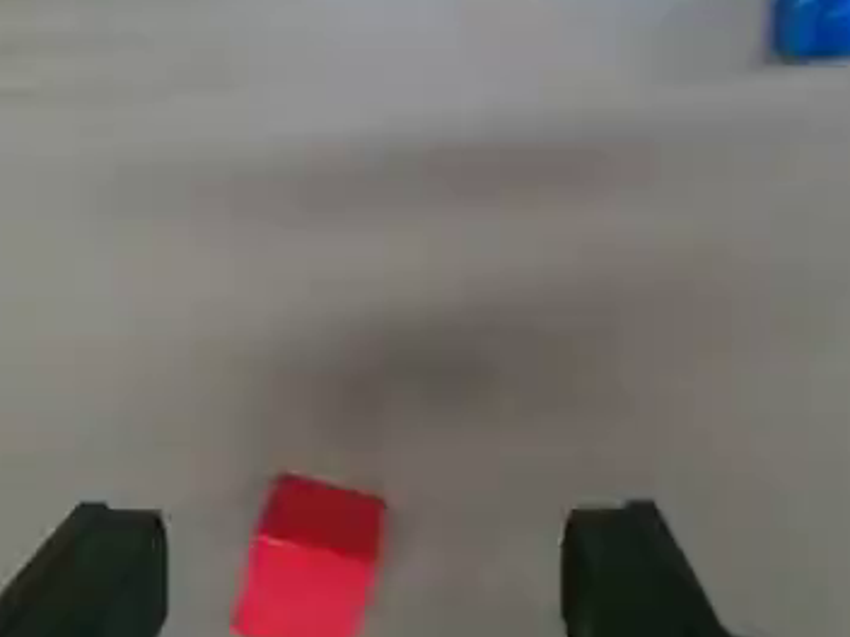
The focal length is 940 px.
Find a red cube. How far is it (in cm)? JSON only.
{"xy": [307, 563], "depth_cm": 36.2}
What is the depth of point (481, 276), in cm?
37.8
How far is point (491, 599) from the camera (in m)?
0.41
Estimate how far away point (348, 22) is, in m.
0.36
